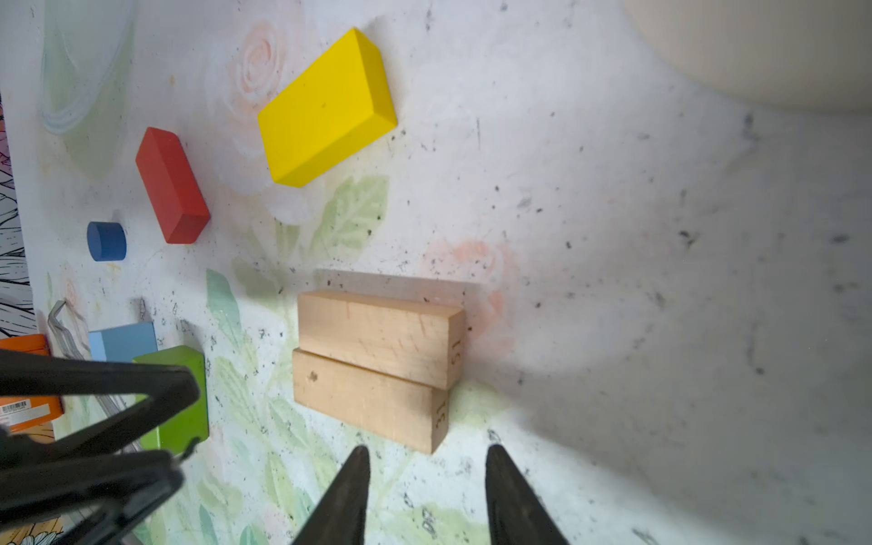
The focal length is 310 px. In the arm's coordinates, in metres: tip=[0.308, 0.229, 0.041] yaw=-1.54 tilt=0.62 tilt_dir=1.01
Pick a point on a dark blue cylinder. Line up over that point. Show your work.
Dark blue cylinder: pixel (107, 243)
Going straight down, the gripper lands at: (463, 417)
Gap right in the picture ≈ -0.303 m
Gap up in the picture ≈ 0.066 m
Picture right, in the arm's axes = (cos(yaw), sin(yaw)) = (cos(-1.54), sin(-1.54)) = (0.031, -1.000)
Picture up, in the arm's axes = (-sin(yaw), cos(yaw)) = (1.000, 0.031)
Move = gap right · picture right + gap up · picture up = -0.303 · (0.031, -1.000) + 0.066 · (1.000, 0.031) = (0.057, 0.305) m
New position = tip + move = (0.308, 0.229) + (0.057, 0.305) = (0.365, 0.534) m
Distance to move = √(0.057² + 0.305²) = 0.310 m
Lined up already (within 0.02 m)? 0.310 ≥ 0.02, so no
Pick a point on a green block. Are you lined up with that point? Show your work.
Green block: pixel (186, 426)
Going straight down, the gripper lands at: (463, 417)
Gap right in the picture ≈ -0.195 m
Gap up in the picture ≈ -0.050 m
Picture right, in the arm's axes = (cos(yaw), sin(yaw)) = (cos(-1.54), sin(-1.54)) = (0.031, -1.000)
Picture up, in the arm's axes = (-sin(yaw), cos(yaw)) = (1.000, 0.031)
Move = gap right · picture right + gap up · picture up = -0.195 · (0.031, -1.000) + (-0.050) · (1.000, 0.031) = (-0.056, 0.193) m
New position = tip + move = (0.308, 0.229) + (-0.056, 0.193) = (0.252, 0.422) m
Distance to move = √((-0.056)² + 0.193²) = 0.201 m
Lined up (within 0.02 m)? 0.201 ≥ 0.02, so no
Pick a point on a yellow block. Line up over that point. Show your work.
Yellow block: pixel (331, 112)
Going straight down, the gripper lands at: (463, 417)
Gap right in the picture ≈ -0.049 m
Gap up in the picture ≈ 0.110 m
Picture right, in the arm's axes = (cos(yaw), sin(yaw)) = (cos(-1.54), sin(-1.54)) = (0.031, -1.000)
Picture up, in the arm's axes = (-sin(yaw), cos(yaw)) = (1.000, 0.031)
Move = gap right · picture right + gap up · picture up = -0.049 · (0.031, -1.000) + 0.110 · (1.000, 0.031) = (0.108, 0.052) m
New position = tip + move = (0.308, 0.229) + (0.108, 0.052) = (0.416, 0.281) m
Distance to move = √(0.108² + 0.052²) = 0.120 m
Lined up already (within 0.02 m)? 0.120 ≥ 0.02, so no
